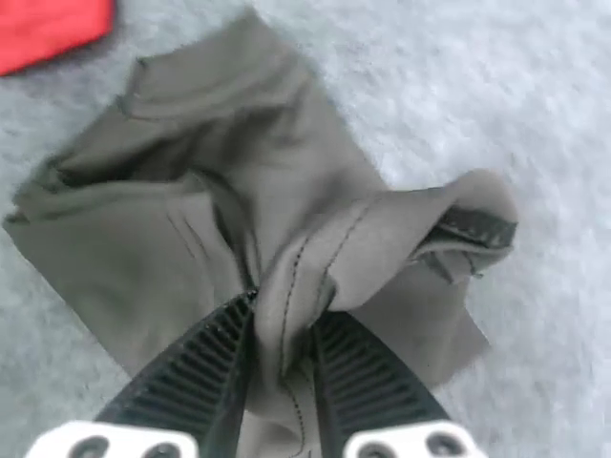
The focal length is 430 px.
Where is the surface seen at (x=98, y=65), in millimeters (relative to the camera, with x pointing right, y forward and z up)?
(-90, 180, 68)

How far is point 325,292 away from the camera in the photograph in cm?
11.8

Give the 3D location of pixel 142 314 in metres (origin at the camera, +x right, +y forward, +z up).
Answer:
(-0.072, 0.181, -0.036)

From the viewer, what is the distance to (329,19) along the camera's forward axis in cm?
19.2

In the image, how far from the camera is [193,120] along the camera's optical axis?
0.167 meters

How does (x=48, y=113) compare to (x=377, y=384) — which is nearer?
(x=377, y=384)

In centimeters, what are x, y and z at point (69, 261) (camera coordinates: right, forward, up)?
(-9.6, 16.9, -1.3)

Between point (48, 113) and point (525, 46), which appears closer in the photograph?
point (48, 113)

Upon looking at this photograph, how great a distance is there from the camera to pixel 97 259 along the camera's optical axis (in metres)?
0.170

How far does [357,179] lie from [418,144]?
3.8 centimetres

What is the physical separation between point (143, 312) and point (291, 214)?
7.4 centimetres

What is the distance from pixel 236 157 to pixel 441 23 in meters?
0.112

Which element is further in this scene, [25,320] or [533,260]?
[533,260]

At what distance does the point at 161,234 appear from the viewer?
16.9cm

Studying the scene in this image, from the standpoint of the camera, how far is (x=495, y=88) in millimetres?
205

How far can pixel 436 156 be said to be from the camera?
207 millimetres

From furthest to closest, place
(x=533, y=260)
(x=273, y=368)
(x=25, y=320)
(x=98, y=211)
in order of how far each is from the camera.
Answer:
(x=533, y=260)
(x=25, y=320)
(x=98, y=211)
(x=273, y=368)

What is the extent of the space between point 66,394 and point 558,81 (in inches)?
10.90

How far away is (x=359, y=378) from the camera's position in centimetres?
9.3

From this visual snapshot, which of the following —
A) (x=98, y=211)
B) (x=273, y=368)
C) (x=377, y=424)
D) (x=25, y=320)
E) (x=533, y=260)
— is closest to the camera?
(x=377, y=424)

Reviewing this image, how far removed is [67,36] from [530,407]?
0.285m

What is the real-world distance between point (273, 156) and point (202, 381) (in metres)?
0.109

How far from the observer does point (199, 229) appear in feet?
0.554
